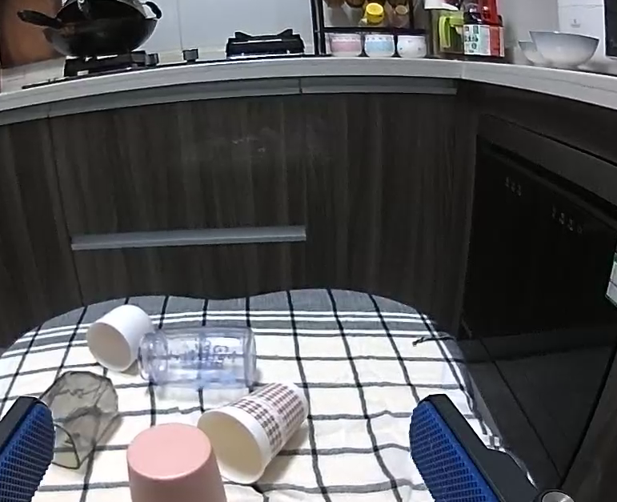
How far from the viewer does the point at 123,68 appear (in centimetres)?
118.4

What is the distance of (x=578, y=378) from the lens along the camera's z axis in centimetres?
68.1

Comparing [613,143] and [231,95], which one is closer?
[613,143]

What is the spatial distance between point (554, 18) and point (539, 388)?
35.57 inches

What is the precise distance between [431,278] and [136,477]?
1044 mm

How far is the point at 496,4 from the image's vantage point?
1011 mm

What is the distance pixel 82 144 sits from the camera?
3.447 feet

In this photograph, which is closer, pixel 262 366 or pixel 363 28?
pixel 262 366

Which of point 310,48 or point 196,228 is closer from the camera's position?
point 196,228

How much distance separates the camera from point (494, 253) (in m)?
1.026

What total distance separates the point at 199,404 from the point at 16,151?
0.903m

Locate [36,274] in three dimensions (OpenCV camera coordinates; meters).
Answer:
(-0.717, 0.059, 1.164)

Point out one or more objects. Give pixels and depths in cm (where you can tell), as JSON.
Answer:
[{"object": "white cup", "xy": [118, 333], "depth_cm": 53.0}, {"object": "smoky grey cup", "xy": [81, 418], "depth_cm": 42.2}, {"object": "clear bottle", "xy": [200, 355]}, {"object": "patterned paper cup", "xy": [254, 428], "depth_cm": 38.3}]

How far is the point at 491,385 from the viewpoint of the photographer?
1059 millimetres

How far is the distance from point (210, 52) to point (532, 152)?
1097 mm

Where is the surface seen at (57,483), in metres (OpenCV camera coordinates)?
(-0.225, 0.216, 0.374)

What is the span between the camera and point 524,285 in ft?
2.927

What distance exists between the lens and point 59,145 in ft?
3.431
